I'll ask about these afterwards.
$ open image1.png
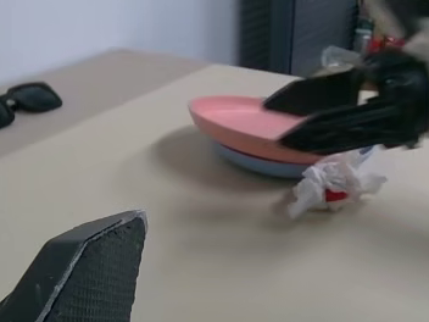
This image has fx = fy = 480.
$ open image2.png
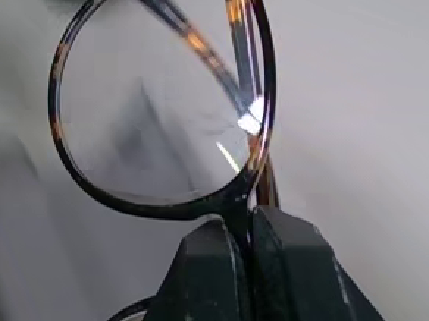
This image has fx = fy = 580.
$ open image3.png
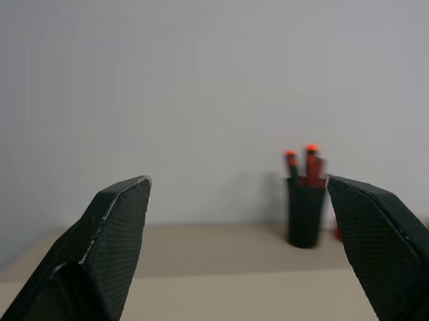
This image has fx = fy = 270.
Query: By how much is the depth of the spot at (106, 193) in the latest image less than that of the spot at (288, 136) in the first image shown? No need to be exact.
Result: 26 centimeters.
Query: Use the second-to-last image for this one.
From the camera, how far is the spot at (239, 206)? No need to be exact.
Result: 10 centimeters.
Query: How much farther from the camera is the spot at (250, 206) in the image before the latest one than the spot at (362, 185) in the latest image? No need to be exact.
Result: 2 centimeters.
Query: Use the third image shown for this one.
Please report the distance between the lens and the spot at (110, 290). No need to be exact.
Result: 7 centimeters.
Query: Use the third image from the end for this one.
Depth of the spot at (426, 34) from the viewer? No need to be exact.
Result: 30 centimeters.
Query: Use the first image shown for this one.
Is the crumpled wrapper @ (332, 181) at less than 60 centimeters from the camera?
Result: Yes.
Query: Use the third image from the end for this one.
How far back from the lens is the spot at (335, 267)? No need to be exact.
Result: 34 centimeters.
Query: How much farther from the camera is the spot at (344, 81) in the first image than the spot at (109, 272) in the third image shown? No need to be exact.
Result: 30 centimeters.
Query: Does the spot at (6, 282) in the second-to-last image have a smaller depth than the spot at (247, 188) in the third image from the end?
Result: Yes.
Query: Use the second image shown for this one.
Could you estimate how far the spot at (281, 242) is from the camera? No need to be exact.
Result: 8 centimeters.
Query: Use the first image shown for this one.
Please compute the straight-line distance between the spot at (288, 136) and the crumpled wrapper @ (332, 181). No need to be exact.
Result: 9 centimeters.
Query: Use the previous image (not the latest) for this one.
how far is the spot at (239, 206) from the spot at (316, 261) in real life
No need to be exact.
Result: 3 centimeters.
